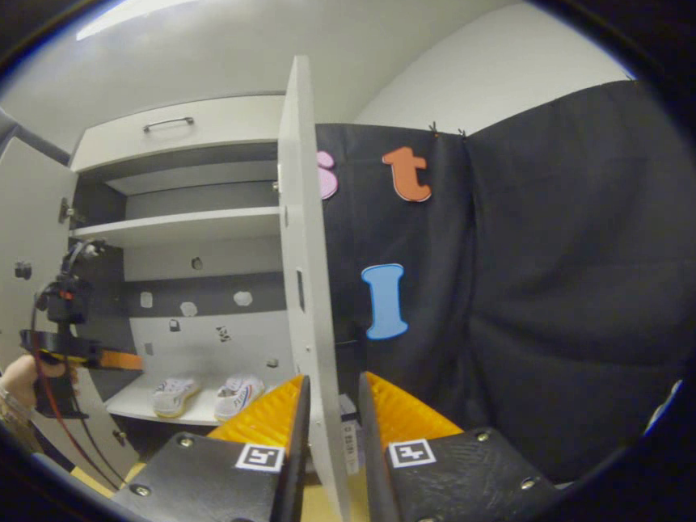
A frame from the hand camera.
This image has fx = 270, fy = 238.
**Between the surface at (194, 152) and the surface at (270, 291), how much farther out is the latter (mm)? Return JSON.**
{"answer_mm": 288}

**Now find how far the surface at (270, 291) is from the surface at (436, 199). Report lengths in mm. Return JSON.**
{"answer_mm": 775}

**please estimate depth for the surface at (145, 330)
Report lengths in mm. Return JSON.**
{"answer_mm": 587}

**Let me know the depth of the surface at (436, 199). Report lengths in mm. Return JSON.**
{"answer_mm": 1024}

**What's the range from the camera to the surface at (485, 251) (mm)? Return JSON.**
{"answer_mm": 956}

**Assess if the surface at (525, 275) is at a larger distance from the camera than the surface at (423, 453). Return JSON.**
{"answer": true}

**Next, the distance between the surface at (423, 453) and the surface at (525, 275). Report lengths in mm. Return JSON.**
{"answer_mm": 935}

